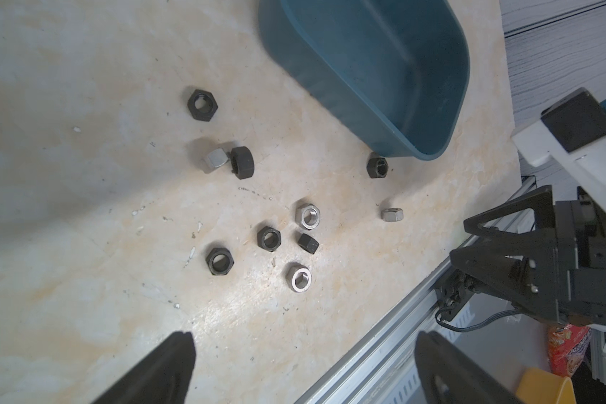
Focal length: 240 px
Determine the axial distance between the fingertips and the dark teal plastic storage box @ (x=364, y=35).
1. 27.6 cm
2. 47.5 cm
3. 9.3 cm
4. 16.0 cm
1. 27.6 cm
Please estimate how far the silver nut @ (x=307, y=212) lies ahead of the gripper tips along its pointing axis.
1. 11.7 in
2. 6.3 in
2. 6.3 in
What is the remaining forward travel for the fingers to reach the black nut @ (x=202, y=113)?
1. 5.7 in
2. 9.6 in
1. 5.7 in
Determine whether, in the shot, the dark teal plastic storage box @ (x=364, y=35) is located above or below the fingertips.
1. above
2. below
1. above
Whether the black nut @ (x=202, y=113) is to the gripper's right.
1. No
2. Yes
1. No
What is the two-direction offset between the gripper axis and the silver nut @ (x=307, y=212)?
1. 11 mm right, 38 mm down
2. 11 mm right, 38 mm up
1. 11 mm right, 38 mm down
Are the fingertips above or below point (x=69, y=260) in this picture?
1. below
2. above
1. below
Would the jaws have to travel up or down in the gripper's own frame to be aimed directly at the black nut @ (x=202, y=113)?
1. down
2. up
2. up
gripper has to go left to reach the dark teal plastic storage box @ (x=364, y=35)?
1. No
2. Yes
1. No
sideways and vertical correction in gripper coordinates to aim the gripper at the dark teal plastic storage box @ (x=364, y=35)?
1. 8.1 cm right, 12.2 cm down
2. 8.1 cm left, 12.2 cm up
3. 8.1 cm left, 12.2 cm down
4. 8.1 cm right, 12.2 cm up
4. 8.1 cm right, 12.2 cm up
